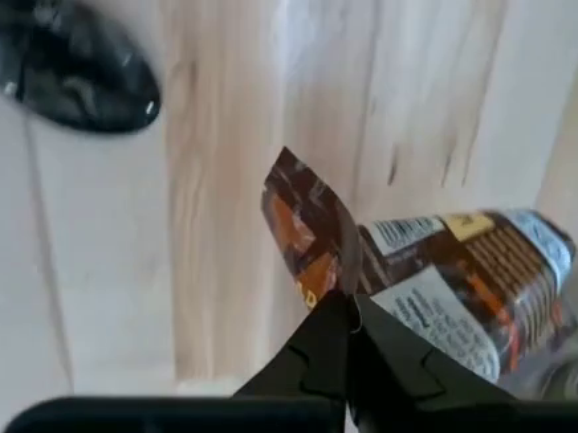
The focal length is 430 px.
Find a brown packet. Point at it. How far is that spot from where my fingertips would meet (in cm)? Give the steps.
Where the fingertips would meet: pixel (349, 311), depth ≈ 10.9 cm
Brown packet: pixel (464, 273), depth ≈ 13.0 cm
Forward = object depth - fingertip depth = 13.0 - 10.9 = 2.1 cm
Right of the fingertips ≈ 3.7 cm
Down from the fingertips ≈ -0.8 cm
Straight-line distance = sqrt(forward^2 + right^2 + down^2) = sqrt(2.1^2 + 3.7^2 + (-0.8)^2) = 4.3 cm
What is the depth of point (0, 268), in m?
0.162
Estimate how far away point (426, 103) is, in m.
0.178
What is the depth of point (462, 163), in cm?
19.4
